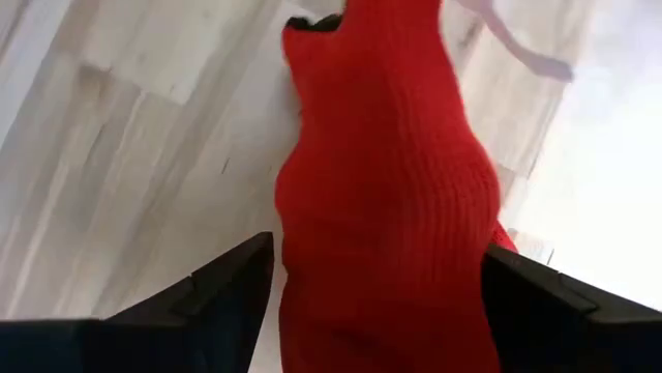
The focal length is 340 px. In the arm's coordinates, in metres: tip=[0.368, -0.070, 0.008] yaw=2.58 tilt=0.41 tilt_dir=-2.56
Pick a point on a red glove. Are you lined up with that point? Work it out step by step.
Red glove: pixel (383, 187)
Going straight down, the gripper lands at: (370, 244)
Offset right in the image ≈ -0.003 m
Offset up in the image ≈ 0.018 m
Image right, in the arm's axes = (cos(yaw), sin(yaw)) = (cos(2.58), sin(2.58)) = (-0.846, 0.533)
Image up, in the arm's axes = (-sin(yaw), cos(yaw)) = (-0.533, -0.846)
Move = offset right * image right + offset up * image up = -0.003 * (-0.846, 0.533) + 0.018 * (-0.533, -0.846) = (-0.007, -0.017) m
Goal = tip + move = (0.368, -0.070) + (-0.007, -0.017) = (0.361, -0.087) m
Distance to move = sqrt((-0.007)^2 + (-0.017)^2) = 0.018 m
Lined up (within 0.02 m)? 0.018 < 0.02, so yes
